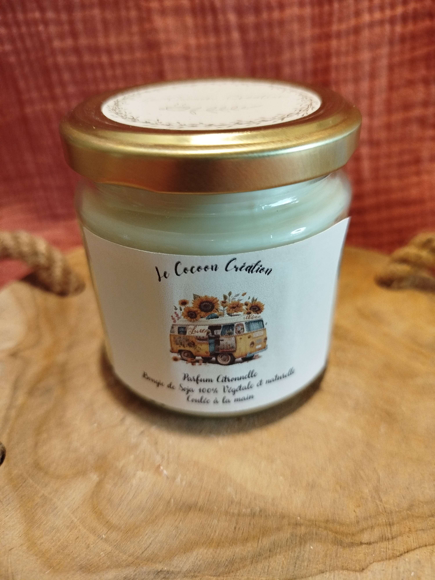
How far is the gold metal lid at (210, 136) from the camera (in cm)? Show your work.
Endpoints: (59, 131), (360, 131)
Physical size ~ 7.5 cm
Size in pixels = 360 - 59 = 301 px
Focal length ~ 400 px
Distance from the camera = focal length * physical size / size in pixels = 400 * 7.5 / 301 = 10.0 cm
